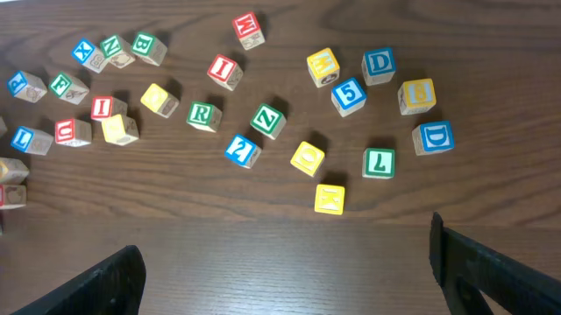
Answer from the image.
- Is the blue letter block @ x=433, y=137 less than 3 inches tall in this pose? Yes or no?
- yes
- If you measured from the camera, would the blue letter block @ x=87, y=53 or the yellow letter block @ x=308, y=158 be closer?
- the yellow letter block
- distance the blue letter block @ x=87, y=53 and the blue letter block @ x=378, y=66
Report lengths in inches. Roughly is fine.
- ~15 inches
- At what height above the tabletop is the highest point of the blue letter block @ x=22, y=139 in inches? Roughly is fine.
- ~1 inch
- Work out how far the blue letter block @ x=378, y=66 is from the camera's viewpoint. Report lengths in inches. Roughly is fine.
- ~13 inches
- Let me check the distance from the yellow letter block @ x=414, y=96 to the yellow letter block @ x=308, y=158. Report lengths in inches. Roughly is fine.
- ~5 inches
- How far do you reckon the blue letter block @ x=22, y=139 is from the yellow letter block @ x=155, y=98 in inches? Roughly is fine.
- ~8 inches
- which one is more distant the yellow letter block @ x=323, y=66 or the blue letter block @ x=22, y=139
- the blue letter block
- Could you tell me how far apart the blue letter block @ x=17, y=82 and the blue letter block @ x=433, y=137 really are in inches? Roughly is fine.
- ~22 inches
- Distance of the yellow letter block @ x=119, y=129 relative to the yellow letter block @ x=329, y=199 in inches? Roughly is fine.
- ~11 inches
